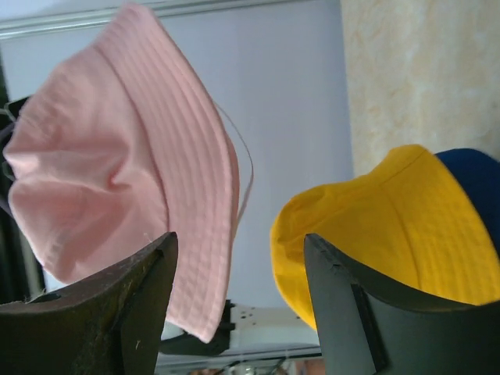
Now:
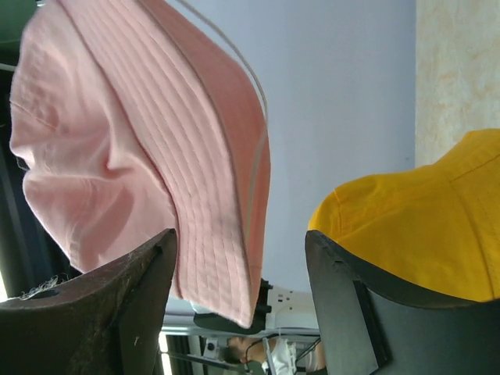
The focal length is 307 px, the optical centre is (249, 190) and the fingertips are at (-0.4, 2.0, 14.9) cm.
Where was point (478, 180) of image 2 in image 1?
[400, 181]
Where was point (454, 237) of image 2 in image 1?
[386, 226]
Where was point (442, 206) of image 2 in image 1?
[375, 203]
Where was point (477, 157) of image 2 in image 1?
[398, 165]
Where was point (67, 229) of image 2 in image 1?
[51, 233]
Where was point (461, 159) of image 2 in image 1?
[387, 167]
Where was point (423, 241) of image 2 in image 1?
[364, 231]
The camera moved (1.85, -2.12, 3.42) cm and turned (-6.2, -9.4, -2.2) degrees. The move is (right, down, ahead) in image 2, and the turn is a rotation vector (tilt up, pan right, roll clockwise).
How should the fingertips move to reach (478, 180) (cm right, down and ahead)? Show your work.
In image 1: (400, 181)
Lens distortion: small
With the camera's turn undone = (400, 181) rotated by (6.2, 9.4, 2.2) degrees = (471, 152)
Shift in y = 152 - 180 = -28 px
Pixels from centre = 152 - 190 = -38 px
Depth = (focal length * move down - pixels from centre * move ahead) / shift = (307 * (-2.12) - (-38) * 3.42) / (-28) = (-650.84 - (-129.96)) / (-28) = -520.88 / (-28) = 18.6 cm
Right of the camera: about 14.1 cm
Down from the camera: about -0.6 cm
Offset = (right, down, depth) - fingertips = (14.1, -0.6, 18.6) - (-0.4, 2.0, 14.9) = (14.5, -2.6, 3.7) cm
If I closed now, would that point be between the fingertips? no
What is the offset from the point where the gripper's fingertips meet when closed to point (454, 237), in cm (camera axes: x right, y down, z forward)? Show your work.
In image 1: (386, 226)
Lens distortion: small
With the camera's turn undone = (386, 226) rotated by (6.2, 9.4, 2.2) degrees = (449, 201)
Shift in y = 201 - 237 = -36 px
Pixels from centre = 201 - 190 = 11 px
Depth = (focal length * move down - pixels from centre * move ahead) / shift = (307 * (-2.12) - 11 * 3.42) / (-36) = (-650.84 - 37.62) / (-36) = -688.46 / (-36) = 19.1 cm
Right of the camera: about 12.9 cm
Down from the camera: about 3.0 cm
Offset = (right, down, depth) - fingertips = (12.9, 3.0, 19.1) - (-0.4, 2.0, 14.9) = (13.3, 1.0, 4.2) cm
If I closed now, would that point be between the fingertips? no
